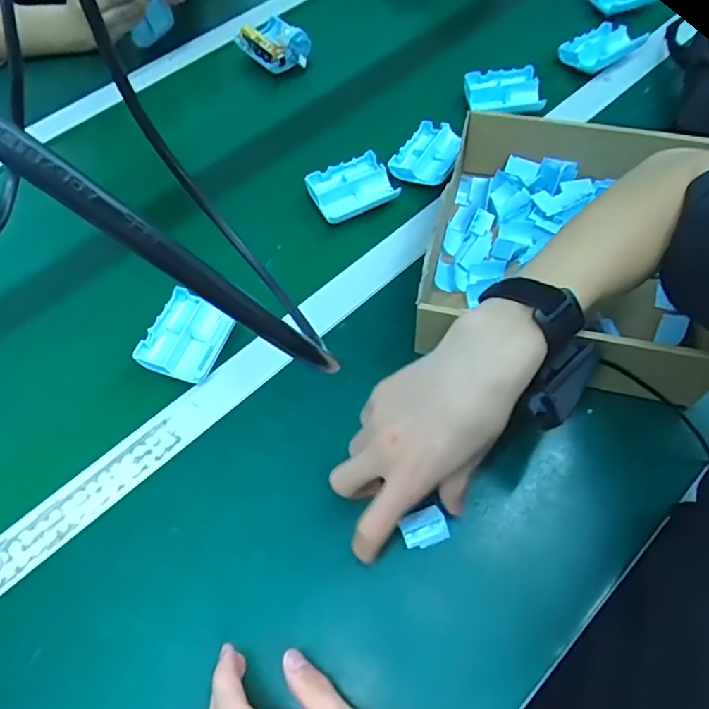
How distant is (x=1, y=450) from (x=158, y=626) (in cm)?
31.1

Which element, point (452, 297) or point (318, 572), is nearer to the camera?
point (318, 572)

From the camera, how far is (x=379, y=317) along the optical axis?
0.495m

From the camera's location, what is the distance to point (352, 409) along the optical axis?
18.64 inches

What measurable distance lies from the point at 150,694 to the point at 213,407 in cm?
20.7

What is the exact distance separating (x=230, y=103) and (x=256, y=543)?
65.6 centimetres

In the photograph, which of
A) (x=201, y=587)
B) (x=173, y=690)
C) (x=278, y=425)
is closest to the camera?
(x=173, y=690)

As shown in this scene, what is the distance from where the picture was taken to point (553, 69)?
64.6 centimetres

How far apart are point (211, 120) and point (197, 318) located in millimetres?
504

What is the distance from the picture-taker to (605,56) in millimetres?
646

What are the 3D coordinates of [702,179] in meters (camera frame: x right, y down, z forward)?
(0.227, -0.114, 0.364)

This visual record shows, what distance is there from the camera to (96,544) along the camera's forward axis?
1.371 ft

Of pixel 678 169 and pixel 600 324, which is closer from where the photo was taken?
pixel 678 169

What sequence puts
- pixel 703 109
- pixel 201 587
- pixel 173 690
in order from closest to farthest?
pixel 173 690
pixel 201 587
pixel 703 109

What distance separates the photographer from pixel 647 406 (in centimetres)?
44.2

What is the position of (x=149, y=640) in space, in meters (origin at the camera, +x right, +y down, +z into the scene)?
(-0.144, 0.201, 0.393)

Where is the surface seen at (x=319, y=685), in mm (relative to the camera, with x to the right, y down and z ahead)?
(-20, 194, 326)

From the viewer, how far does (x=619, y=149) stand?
21.24 inches

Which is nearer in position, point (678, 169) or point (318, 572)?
point (678, 169)

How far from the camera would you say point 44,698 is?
0.363 m

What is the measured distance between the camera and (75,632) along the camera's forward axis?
38.6cm

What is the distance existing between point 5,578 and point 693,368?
51.6 centimetres

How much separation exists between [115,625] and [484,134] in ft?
1.683
